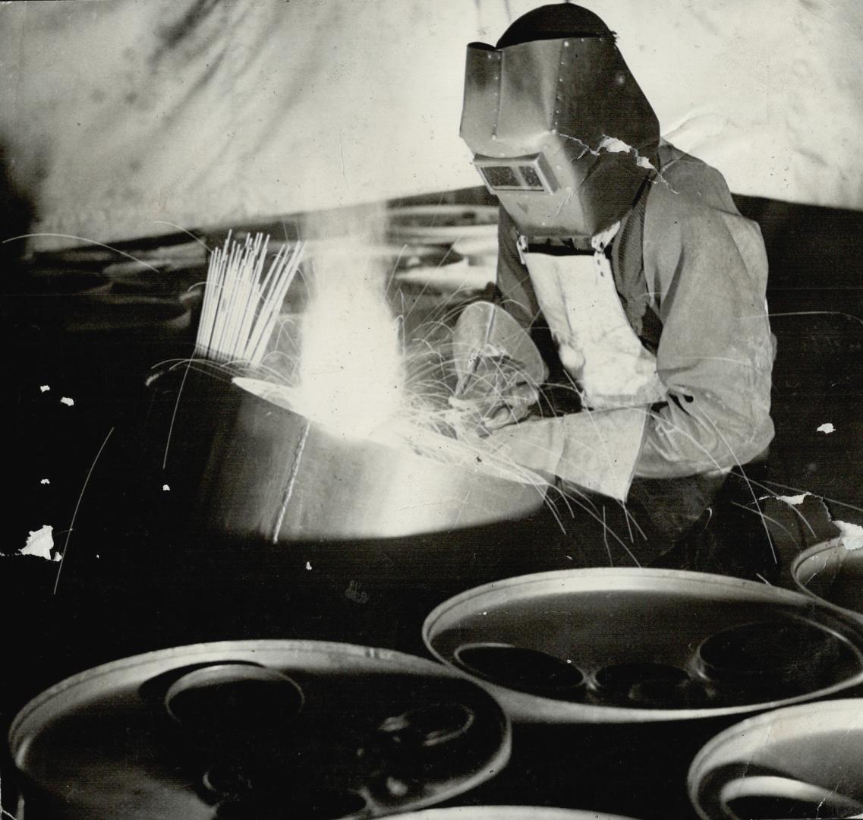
<question>Give the depth of the large steel drum @ (342, 480) relative to the camera. Round it. Reply in plain English.</question>
<answer>The depth is 1.7 m.</answer>
<question>Compared to 0.1 m, is the metal face shield @ (559, 133) wider? (yes/no)</question>
<answer>yes</answer>
<question>Looking at this photo, what's the depth of the welding glove @ (577, 449)? Round it. Reply in plain English.</question>
<answer>Looks like 1.8 m.</answer>
